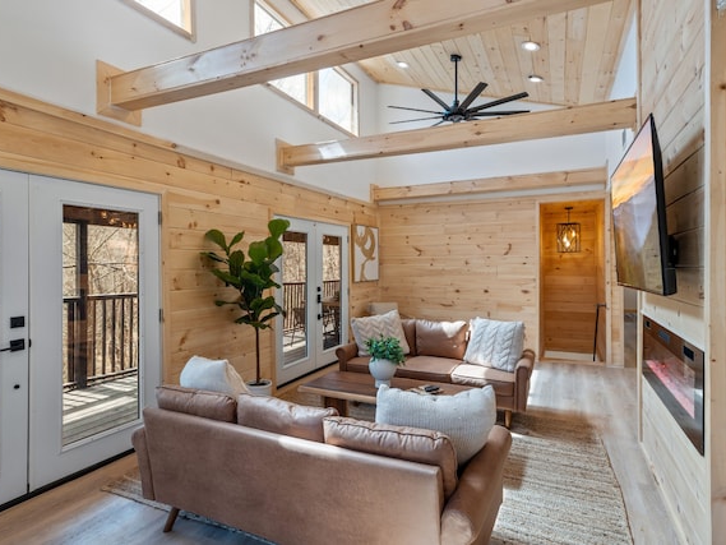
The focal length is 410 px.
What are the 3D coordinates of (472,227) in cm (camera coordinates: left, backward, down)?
(-182, -679, -74)

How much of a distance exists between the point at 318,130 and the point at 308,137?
12.4 inches

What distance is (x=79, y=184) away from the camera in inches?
114

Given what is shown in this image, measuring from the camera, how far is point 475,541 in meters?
1.66

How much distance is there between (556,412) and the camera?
4039 millimetres

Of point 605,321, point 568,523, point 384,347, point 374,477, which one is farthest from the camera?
point 605,321

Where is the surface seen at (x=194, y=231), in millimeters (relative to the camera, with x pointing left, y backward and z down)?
(1561, -3837, -379)

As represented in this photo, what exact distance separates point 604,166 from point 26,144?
642 cm

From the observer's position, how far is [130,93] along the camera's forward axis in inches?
117

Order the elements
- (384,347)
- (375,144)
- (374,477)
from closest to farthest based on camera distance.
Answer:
(374,477), (384,347), (375,144)

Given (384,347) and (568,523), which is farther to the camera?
(384,347)

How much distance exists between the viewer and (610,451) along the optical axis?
3187 mm

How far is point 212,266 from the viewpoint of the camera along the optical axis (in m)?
4.01

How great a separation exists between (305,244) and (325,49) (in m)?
3.36

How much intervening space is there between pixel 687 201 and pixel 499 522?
1.98 metres

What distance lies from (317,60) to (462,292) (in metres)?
5.13

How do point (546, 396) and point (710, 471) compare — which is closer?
point (710, 471)

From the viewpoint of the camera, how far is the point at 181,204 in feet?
12.1

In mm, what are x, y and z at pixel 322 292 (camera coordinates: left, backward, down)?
(570, -5774, 286)

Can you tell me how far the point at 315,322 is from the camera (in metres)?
5.67

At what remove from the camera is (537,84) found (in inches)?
208

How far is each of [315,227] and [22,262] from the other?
344 centimetres
